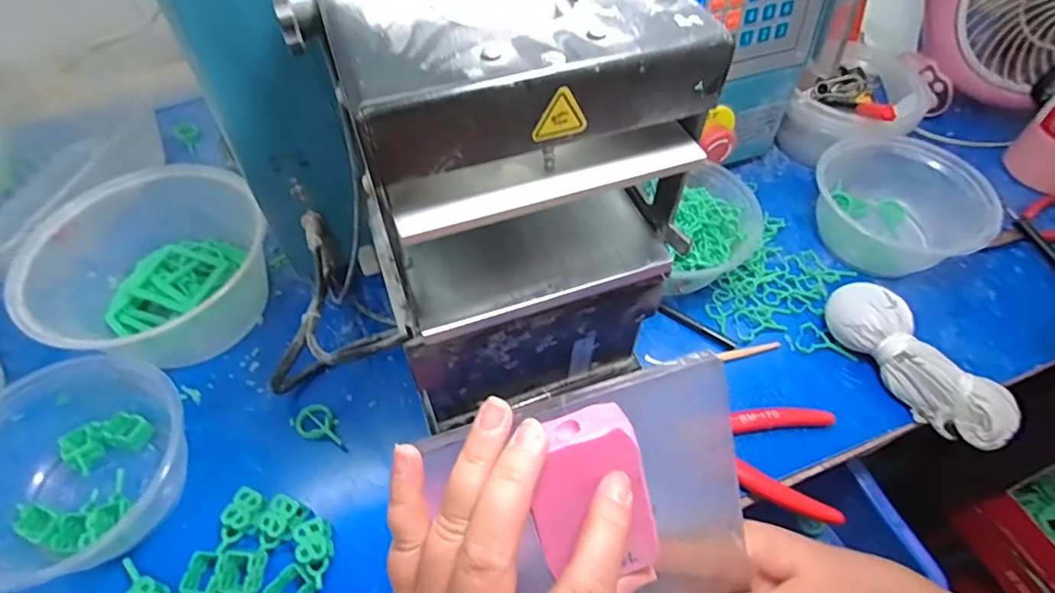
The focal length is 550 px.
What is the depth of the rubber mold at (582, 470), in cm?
21.5
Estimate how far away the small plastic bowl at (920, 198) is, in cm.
46.5
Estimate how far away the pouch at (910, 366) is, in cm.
38.9
